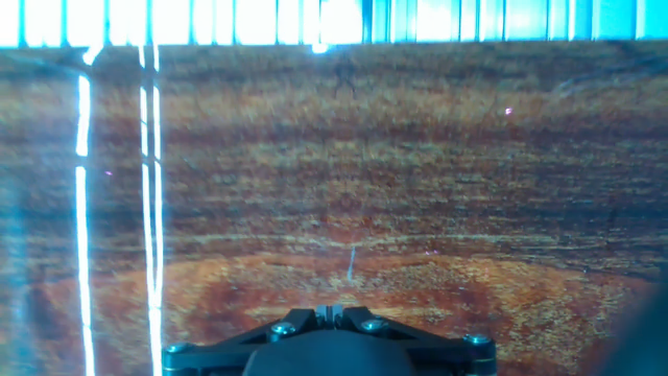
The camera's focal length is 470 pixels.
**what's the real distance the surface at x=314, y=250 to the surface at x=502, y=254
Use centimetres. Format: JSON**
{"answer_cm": 17.0}

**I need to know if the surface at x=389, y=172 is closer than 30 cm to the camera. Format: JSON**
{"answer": false}

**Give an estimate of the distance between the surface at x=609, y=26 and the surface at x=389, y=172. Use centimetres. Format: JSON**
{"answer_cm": 23.3}

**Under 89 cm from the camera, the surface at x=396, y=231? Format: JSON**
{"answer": true}

